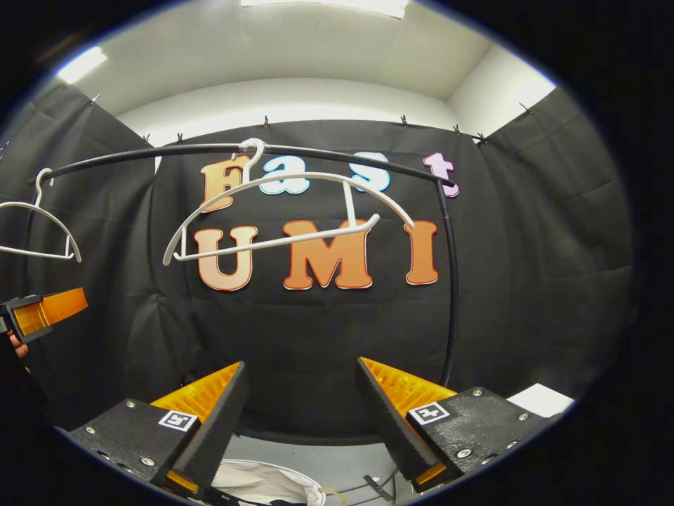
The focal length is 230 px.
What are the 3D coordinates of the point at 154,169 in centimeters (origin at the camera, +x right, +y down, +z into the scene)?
(-103.2, -58.2, 90.7)

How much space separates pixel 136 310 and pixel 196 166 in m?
0.946

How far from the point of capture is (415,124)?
1277 millimetres

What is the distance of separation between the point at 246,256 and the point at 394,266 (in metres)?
0.676

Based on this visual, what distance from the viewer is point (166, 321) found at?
2.716ft

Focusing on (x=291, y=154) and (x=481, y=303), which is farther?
(x=481, y=303)

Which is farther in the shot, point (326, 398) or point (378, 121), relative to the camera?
point (378, 121)

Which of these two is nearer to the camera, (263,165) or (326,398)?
(326,398)

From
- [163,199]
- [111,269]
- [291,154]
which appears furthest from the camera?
[163,199]

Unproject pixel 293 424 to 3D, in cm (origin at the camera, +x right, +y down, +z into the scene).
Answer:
(-15.4, 92.6, 76.1)

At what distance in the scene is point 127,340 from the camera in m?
0.601

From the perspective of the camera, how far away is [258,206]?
104.3 cm

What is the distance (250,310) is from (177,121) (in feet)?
5.692

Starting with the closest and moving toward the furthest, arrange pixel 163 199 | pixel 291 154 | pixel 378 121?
1. pixel 291 154
2. pixel 163 199
3. pixel 378 121

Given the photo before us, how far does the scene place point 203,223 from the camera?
101.0 centimetres

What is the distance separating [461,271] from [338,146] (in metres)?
0.942

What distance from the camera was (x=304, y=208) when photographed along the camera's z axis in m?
1.046

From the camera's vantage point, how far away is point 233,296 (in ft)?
3.067

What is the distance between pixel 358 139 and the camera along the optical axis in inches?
43.26

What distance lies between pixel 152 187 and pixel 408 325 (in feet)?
5.101

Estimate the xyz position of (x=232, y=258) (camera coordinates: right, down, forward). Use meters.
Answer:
(-0.494, 0.031, 0.981)

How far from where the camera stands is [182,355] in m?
0.824

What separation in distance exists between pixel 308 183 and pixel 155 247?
88.2 centimetres
